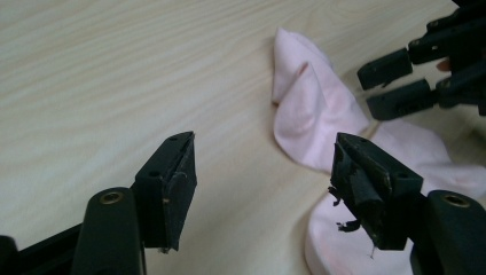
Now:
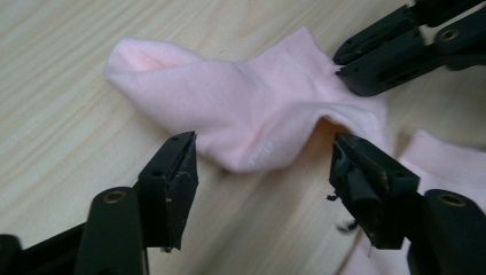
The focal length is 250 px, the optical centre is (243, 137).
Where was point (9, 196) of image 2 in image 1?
[158, 83]
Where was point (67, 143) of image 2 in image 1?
[194, 66]
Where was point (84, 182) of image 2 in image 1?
[203, 89]
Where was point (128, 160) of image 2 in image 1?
[230, 85]
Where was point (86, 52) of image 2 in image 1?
[208, 21]
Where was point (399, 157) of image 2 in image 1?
[387, 128]
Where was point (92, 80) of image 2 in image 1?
[211, 37]
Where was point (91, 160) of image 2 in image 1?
[208, 79]
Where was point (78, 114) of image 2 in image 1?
[202, 52]
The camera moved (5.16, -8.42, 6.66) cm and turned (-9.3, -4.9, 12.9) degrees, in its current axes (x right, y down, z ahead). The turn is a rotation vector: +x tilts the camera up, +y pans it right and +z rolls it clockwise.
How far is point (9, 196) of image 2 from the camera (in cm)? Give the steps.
In image 1: (158, 83)
Lens distortion: small
Without the rotation = (158, 83) rotated by (9.3, 4.9, -12.9) degrees = (163, 60)
Disparity in x = 163 − 9 = 154 px
Pixels from centre = 163 − 243 = -80 px
Depth = (focal length × move right − pixels from centre × move ahead) ÷ disparity = (250 × 5.16 − (-80) × 6.66) ÷ 154 = (1290 − (-532.8)) ÷ 154 = 1822.8 ÷ 154 = 11.8 cm
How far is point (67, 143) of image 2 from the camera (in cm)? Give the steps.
In image 1: (194, 66)
Lens distortion: small
Without the rotation = (194, 66) rotated by (9.3, 4.9, -12.9) degrees = (194, 33)
Disparity in x = 194 − 67 = 127 px
Pixels from centre = 194 − 243 = -49 px
Depth = (focal length × move right − pixels from centre × move ahead) ÷ disparity = (250 × 5.16 − (-49) × 6.66) ÷ 127 = (1290 − (-326.34)) ÷ 127 = 1616.34 ÷ 127 = 12.7 cm
